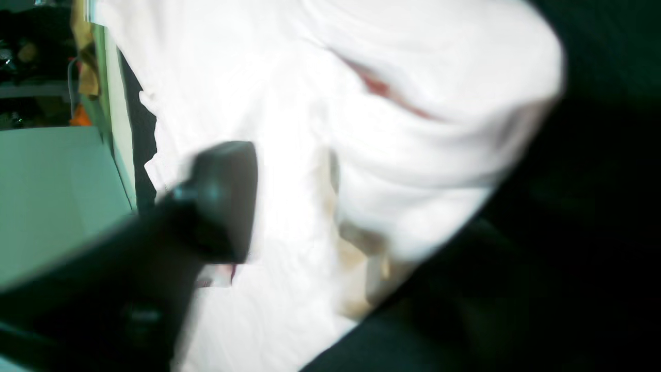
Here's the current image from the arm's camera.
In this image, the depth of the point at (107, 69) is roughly 62.8 cm.
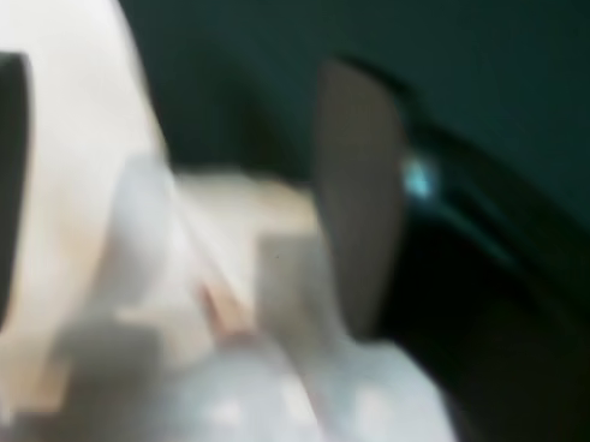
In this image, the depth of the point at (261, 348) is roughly 22.6 cm.
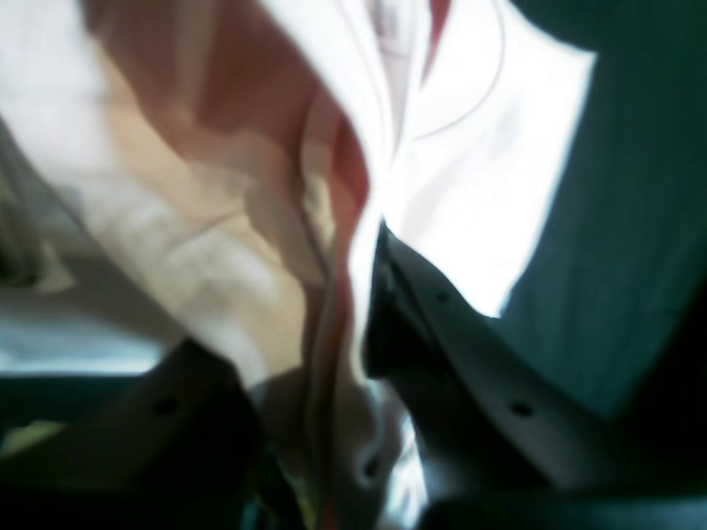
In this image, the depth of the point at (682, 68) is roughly 34.1 cm.
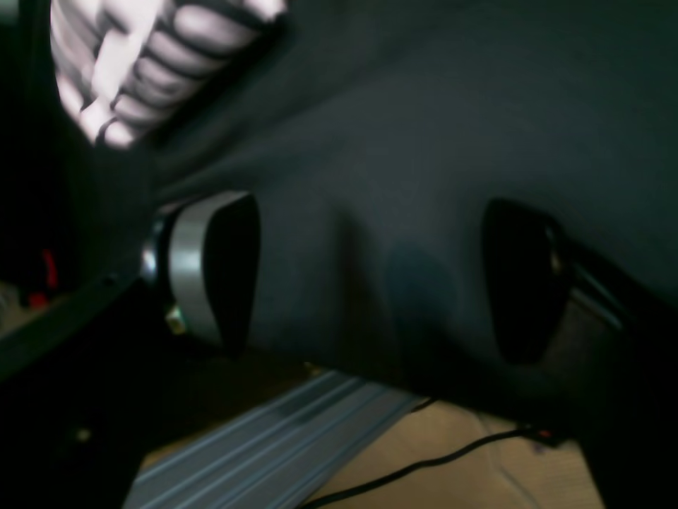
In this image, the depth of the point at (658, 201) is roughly 10.5 cm.
